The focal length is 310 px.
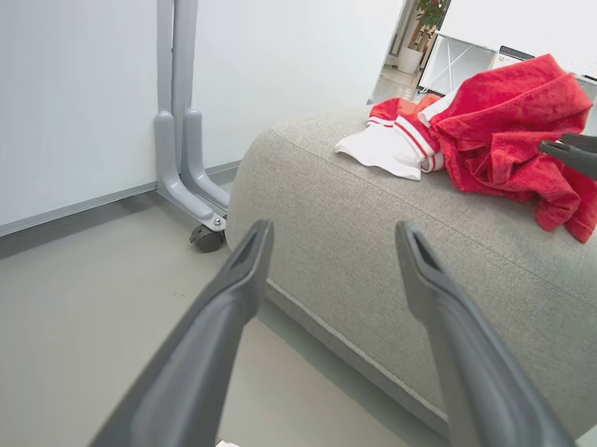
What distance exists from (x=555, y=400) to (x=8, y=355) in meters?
0.66

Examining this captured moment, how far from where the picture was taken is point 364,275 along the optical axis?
35.9 centimetres

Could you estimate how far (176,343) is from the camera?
0.214 feet

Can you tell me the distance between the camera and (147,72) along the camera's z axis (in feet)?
1.84

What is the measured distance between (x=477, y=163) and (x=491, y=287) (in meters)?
0.14

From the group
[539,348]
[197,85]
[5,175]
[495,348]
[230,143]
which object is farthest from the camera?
[230,143]

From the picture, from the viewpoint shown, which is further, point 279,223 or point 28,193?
point 28,193

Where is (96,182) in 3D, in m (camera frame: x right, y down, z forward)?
(-0.377, -0.077, 0.594)

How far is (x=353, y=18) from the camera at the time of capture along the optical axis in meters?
0.94

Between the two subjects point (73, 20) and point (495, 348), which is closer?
point (495, 348)

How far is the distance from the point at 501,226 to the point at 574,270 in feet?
0.26

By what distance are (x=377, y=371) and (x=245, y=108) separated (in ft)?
2.20

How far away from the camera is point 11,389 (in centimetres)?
39.7

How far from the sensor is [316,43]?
2.853ft

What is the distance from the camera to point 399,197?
0.34 meters

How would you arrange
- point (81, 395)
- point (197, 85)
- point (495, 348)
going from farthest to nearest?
point (197, 85)
point (81, 395)
point (495, 348)

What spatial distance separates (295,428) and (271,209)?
0.30 metres

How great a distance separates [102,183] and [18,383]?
1.140 ft

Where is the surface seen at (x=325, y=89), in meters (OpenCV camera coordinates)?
(0.094, -0.460, 1.029)

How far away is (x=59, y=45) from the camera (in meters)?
0.44

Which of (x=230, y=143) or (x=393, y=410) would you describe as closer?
(x=393, y=410)

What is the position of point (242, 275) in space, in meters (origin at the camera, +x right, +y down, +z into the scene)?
(-0.014, 0.013, 0.080)

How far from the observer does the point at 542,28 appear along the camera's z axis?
2.47 m
